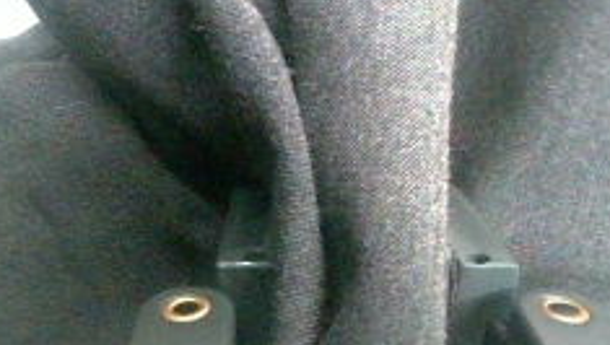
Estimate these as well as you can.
Locate a dark grey woven cloth and estimate the distance from the camera (m). If it isn't there, say "n/a". Answer: <131, 151>, 0.13 meters
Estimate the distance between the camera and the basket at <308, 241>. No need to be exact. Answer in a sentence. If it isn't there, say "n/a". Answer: n/a
